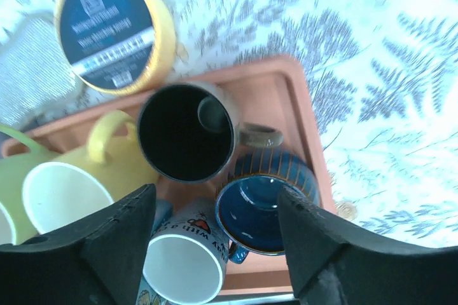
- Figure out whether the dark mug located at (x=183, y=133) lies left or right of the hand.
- left
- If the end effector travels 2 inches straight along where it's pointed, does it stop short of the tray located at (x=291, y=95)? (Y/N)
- Y
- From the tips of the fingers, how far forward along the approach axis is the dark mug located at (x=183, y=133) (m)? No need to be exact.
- about 0.08 metres
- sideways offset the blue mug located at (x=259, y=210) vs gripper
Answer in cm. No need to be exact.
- 4 centimetres right
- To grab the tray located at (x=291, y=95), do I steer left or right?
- right
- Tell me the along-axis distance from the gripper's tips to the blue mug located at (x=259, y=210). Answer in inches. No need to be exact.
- about 2 inches
